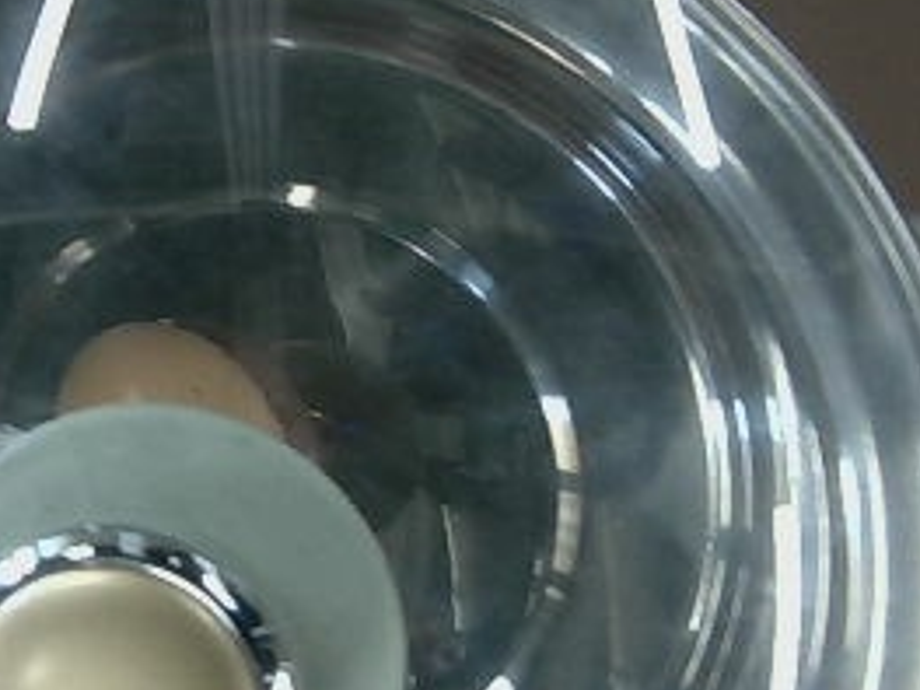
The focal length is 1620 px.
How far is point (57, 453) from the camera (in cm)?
21.0
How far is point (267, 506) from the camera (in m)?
0.21
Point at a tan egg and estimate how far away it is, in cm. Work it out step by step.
Pixel: (134, 362)
Edges: (72, 362), (256, 384)
Apparent span = √((256 − 72)² + (384 − 362)²) = 185 px
True span ≈ 3.7 cm
Depth = focal length × true span / apparent span = 1620 × 3.7 / 185 = 32.4 cm
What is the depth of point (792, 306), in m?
0.25
